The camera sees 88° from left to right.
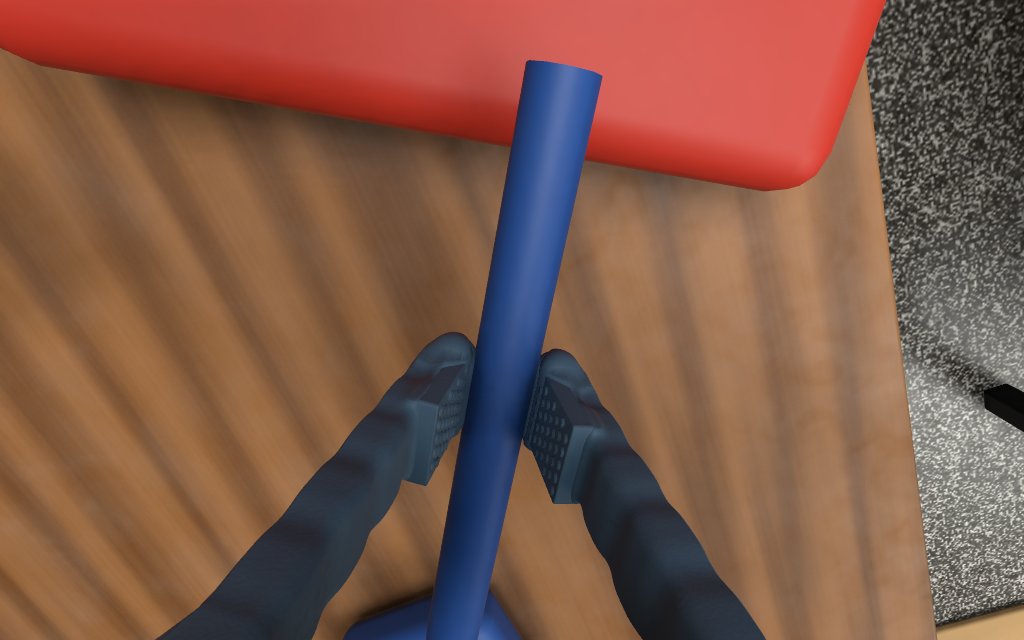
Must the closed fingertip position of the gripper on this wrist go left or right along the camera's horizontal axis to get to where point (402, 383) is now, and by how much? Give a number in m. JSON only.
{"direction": "left", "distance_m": 0.025}

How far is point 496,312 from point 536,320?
0.01 metres

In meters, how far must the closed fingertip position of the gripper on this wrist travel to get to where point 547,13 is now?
0.13

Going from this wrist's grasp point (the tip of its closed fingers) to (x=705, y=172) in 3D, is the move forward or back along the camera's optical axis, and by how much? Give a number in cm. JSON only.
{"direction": "forward", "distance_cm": 4.4}

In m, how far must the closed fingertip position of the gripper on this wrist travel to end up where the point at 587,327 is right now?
0.15

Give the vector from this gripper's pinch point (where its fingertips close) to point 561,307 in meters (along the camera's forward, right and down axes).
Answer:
(0.140, 0.033, -0.029)

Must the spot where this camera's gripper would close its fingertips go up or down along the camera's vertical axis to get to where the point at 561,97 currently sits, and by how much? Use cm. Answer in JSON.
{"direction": "up", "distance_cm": 7.5}

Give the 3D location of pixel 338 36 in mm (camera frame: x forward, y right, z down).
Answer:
(191, -62, -101)

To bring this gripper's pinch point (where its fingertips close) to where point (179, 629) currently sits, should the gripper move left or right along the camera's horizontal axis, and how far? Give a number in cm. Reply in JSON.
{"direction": "left", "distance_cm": 4.0}

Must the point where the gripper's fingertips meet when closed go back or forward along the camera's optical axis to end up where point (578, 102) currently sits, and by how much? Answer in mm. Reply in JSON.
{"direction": "back", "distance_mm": 45}

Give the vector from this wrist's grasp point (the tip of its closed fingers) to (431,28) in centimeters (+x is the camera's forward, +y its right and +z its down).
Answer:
(1.6, -2.4, -12.6)

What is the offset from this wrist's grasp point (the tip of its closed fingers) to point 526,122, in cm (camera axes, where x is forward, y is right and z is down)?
(-4.1, 0.8, -7.1)

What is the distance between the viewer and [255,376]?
0.33 metres

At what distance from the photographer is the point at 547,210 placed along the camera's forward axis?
5.47 inches

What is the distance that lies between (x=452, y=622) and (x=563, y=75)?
7.06 inches

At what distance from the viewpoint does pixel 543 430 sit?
0.16 m

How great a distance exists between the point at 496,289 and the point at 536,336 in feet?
0.06

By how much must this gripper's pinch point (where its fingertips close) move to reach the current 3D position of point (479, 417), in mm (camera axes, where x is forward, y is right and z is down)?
(-14, -6, 8)

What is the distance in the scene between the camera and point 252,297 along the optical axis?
0.31 meters

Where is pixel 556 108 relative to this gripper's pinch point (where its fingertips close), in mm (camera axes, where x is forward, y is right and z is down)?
(-45, 15, -73)
